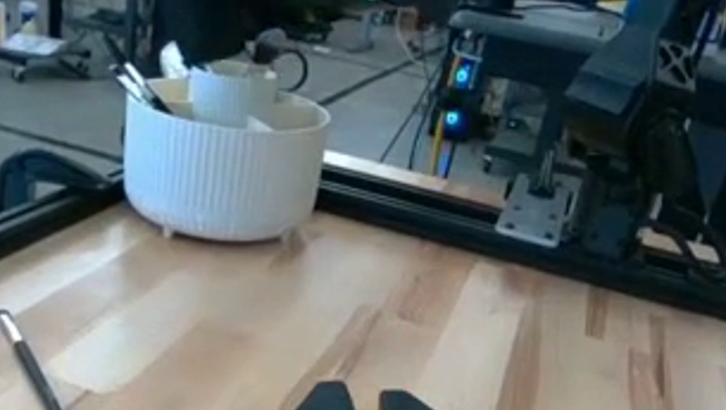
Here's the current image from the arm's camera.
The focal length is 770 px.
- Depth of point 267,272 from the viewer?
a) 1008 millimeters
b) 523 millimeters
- b
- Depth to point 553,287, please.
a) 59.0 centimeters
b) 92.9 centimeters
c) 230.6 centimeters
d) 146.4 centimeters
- a
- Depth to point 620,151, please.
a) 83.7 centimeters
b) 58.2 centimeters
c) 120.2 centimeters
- b
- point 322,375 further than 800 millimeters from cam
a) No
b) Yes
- a
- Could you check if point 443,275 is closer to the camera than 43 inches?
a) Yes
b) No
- a
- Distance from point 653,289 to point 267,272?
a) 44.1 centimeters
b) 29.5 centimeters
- b
